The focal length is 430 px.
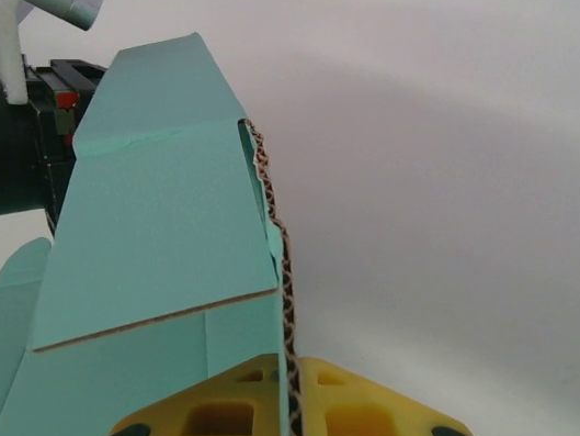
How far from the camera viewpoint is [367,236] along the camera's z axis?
0.929 ft

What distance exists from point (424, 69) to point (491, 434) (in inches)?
9.96

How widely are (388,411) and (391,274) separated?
20.4 cm

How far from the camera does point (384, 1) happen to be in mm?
380

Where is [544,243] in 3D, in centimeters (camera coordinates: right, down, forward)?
(14.7, 1.5, 24.5)

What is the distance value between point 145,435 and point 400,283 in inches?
8.63

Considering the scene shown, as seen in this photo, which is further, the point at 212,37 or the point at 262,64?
the point at 212,37

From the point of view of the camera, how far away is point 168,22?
0.480 m

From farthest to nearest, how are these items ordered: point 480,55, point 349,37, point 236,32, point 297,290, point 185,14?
1. point 185,14
2. point 236,32
3. point 349,37
4. point 480,55
5. point 297,290

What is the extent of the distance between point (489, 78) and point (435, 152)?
0.235ft

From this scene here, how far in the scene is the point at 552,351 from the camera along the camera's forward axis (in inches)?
8.66

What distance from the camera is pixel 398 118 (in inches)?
12.53

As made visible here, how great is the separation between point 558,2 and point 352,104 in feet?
0.557

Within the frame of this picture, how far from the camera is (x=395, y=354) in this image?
245mm

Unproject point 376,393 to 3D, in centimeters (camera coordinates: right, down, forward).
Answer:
(1.5, 3.0, 7.3)

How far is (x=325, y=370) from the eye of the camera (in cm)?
8.4

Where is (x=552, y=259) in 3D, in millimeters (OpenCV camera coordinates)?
(149, 24, 240)

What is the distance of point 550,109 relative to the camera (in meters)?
0.281

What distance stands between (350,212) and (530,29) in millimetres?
195

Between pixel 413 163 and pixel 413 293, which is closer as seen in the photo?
pixel 413 293

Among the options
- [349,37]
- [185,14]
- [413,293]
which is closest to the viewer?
[413,293]

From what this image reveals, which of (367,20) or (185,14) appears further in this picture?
(185,14)

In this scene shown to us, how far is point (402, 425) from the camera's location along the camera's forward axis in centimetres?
6.4
